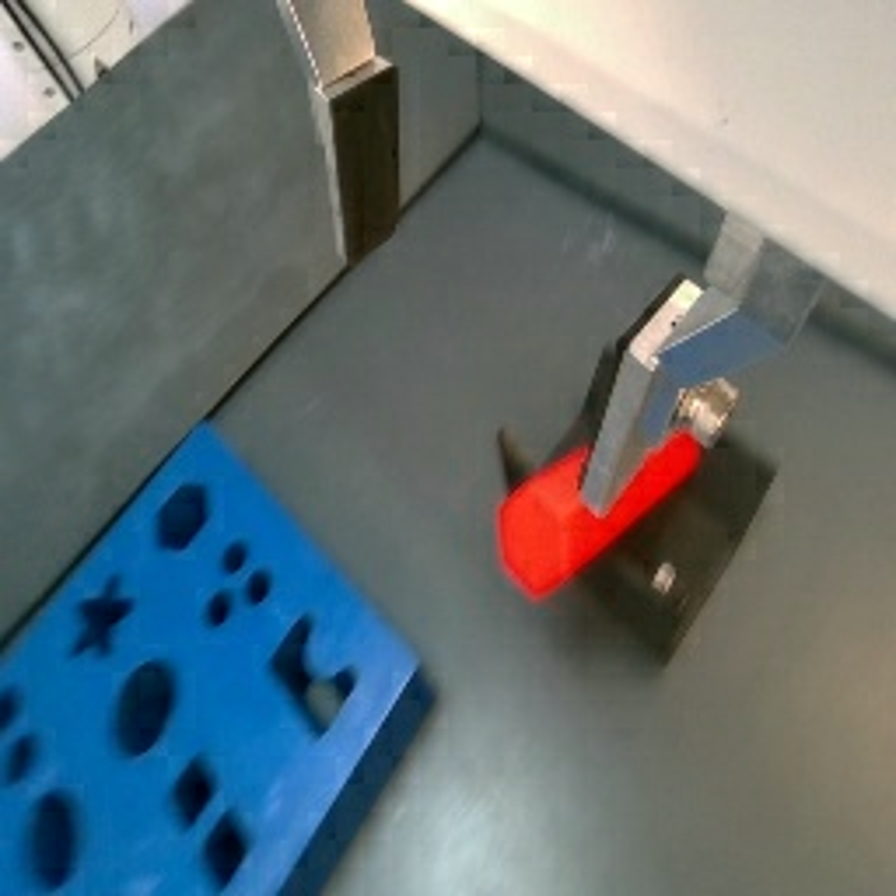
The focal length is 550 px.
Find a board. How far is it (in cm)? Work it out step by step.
Pixel: (197, 684)
Edges: (44, 609), (337, 859)
Apparent size = sqrt((337 - 44)**2 + (859 - 609)**2) = 385 px
Physical size ~ 24.1 cm
Distance = focal length * physical size / apparent size = 550 * 24.1 / 385 = 34.4 cm
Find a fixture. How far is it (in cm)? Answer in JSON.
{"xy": [687, 551], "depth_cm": 33.4}
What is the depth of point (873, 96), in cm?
5.5
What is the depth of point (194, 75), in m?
0.46
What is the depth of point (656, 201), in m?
0.45
